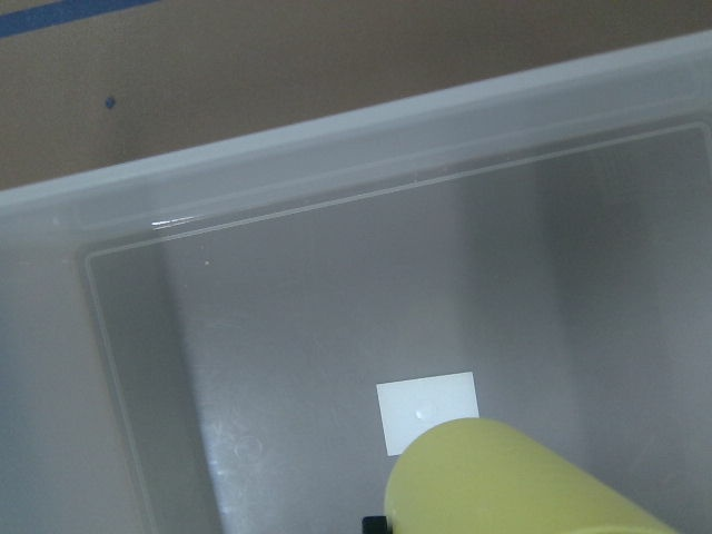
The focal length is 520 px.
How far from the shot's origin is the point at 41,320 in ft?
0.826

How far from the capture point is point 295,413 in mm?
247

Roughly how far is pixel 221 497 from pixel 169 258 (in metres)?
0.119

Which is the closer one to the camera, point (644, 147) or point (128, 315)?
point (644, 147)

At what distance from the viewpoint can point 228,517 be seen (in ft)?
0.831

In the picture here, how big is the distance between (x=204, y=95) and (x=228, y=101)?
0.012 m

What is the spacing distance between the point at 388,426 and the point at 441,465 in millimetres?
104

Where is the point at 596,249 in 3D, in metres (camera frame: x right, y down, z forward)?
(0.108, -0.009, 0.232)

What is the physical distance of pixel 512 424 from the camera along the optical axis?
0.240 m

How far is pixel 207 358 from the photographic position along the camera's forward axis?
24.8 centimetres

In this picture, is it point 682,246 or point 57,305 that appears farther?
point 57,305

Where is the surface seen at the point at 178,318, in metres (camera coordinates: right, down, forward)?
(-0.085, 0.023, 0.247)

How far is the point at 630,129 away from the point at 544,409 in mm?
131

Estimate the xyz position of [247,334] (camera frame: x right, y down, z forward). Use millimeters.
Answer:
(-52, 30, 245)

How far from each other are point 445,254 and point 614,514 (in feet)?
0.489

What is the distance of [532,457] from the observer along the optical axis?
0.429 ft

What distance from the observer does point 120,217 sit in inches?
9.52

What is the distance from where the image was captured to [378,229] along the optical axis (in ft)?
0.779

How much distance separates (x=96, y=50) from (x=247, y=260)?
12.0cm

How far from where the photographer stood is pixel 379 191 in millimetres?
236

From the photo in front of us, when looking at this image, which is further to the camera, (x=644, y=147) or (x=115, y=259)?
(x=115, y=259)
